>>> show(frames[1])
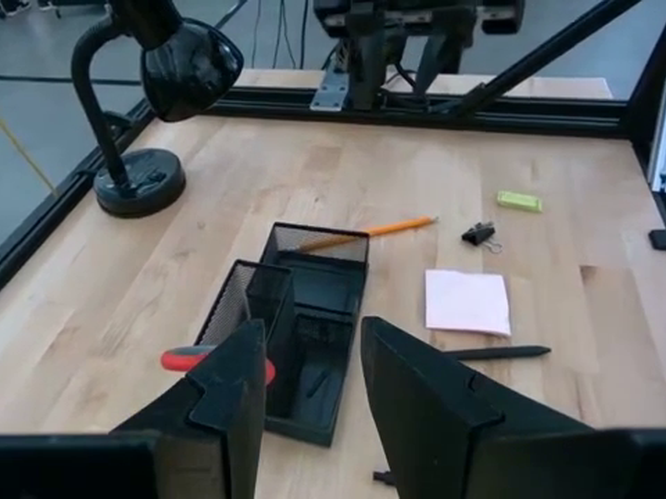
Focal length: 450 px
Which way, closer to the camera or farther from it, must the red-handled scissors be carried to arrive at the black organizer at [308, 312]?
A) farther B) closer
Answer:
A) farther
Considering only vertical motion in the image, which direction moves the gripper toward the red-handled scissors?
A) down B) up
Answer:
A) down
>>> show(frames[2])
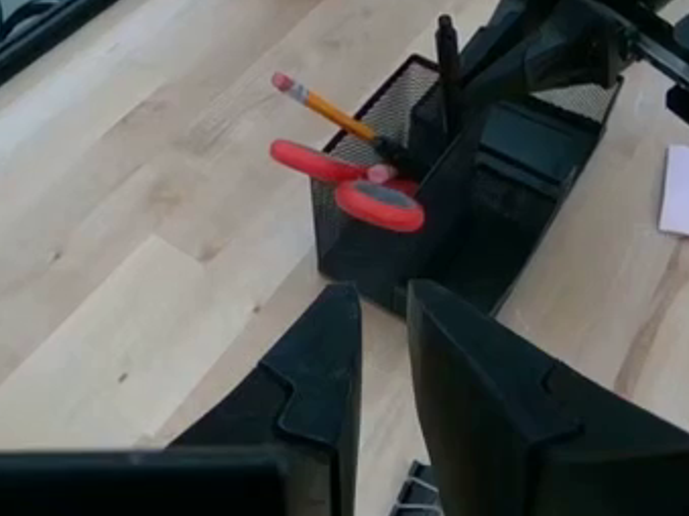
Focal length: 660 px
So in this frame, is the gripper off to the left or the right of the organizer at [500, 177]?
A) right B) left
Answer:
B) left
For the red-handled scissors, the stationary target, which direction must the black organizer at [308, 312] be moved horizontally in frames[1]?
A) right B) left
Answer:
B) left
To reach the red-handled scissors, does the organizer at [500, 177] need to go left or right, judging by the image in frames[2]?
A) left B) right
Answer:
A) left
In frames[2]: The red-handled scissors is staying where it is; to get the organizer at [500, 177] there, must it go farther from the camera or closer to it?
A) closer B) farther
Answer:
A) closer
